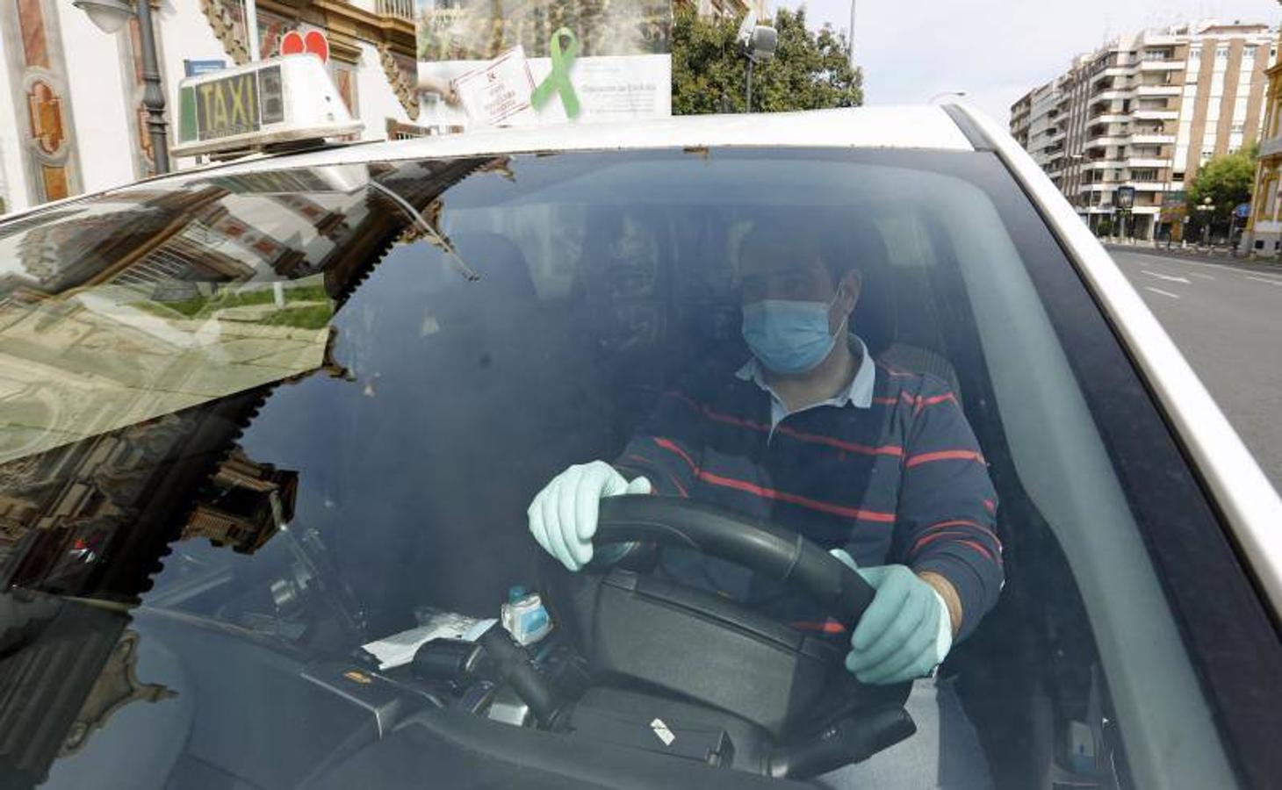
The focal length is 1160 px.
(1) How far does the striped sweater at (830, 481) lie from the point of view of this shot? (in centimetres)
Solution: 129.4 centimetres.
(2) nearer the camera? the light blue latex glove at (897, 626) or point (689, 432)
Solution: The light blue latex glove at (897, 626).
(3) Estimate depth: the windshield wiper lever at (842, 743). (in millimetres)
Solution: 1118 millimetres.
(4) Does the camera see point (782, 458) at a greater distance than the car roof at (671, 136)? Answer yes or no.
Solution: No.
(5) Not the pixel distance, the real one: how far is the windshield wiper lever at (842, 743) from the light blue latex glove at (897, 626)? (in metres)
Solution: 0.128 metres.
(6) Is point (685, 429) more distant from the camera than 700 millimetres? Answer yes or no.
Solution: Yes.
